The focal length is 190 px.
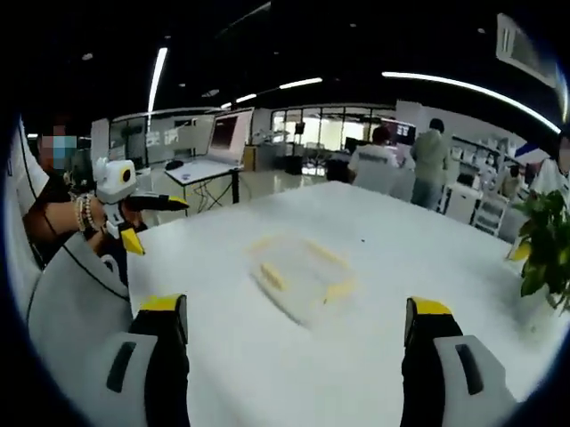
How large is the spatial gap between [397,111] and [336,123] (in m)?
1.97

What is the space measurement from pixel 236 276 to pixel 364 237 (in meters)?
0.39

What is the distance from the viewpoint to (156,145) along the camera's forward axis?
168.91 inches

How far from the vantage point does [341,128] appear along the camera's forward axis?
16.947 feet

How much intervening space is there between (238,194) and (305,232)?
0.55 metres

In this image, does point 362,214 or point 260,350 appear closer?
point 260,350

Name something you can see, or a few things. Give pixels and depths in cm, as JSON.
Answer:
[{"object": "container", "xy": [303, 277], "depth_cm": 37.9}]

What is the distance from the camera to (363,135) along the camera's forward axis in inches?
191.84

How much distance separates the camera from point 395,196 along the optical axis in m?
1.26

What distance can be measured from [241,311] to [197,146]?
19.239 ft

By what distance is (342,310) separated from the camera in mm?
298

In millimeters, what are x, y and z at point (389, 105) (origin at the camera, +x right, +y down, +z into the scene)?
(2788, -3196, 4195)

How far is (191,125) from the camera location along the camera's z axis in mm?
4668

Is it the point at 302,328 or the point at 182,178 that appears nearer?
the point at 302,328

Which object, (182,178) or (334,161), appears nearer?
(182,178)

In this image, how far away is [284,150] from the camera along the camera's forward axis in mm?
5358

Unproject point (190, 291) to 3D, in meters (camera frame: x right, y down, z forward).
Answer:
(-0.201, 0.147, 0.312)

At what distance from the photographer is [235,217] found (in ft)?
2.10
